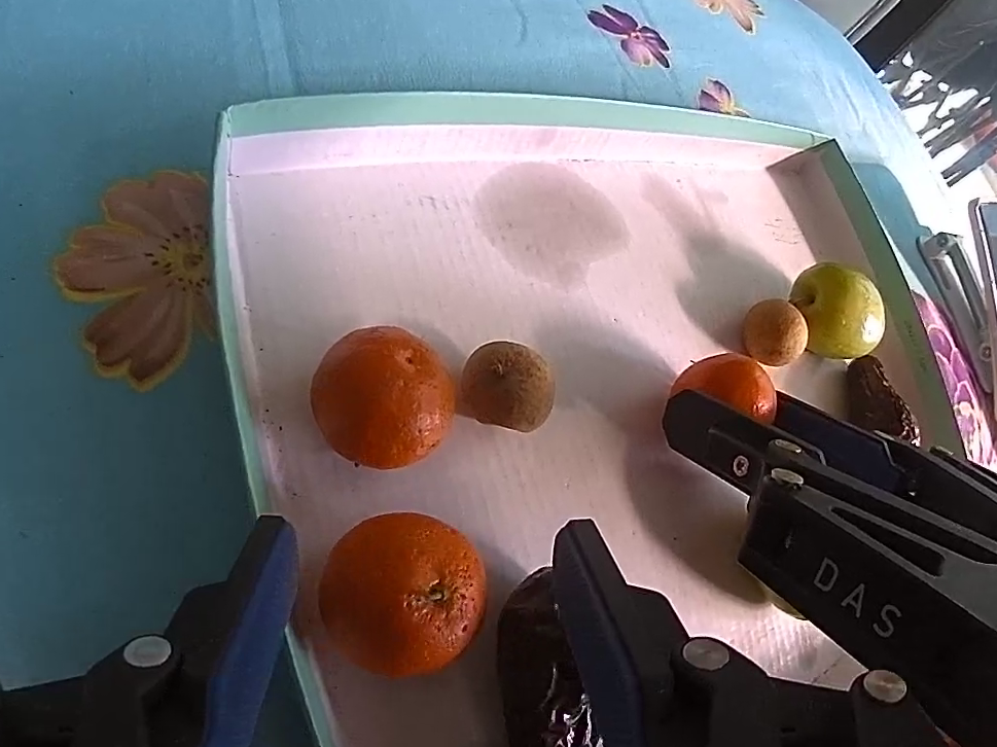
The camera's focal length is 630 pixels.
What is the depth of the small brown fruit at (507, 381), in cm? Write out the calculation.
Actual size ~ 2.3 cm
Edges: (498, 426), (516, 343)
Apparent size = sqrt((516 - 498)**2 + (426 - 343)**2) = 85 px
Depth = focal length * actual size / apparent size = 630 * 2.3 / 85 = 17.0 cm
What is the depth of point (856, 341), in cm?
20.5
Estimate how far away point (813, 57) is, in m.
0.350
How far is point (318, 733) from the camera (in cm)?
11.5
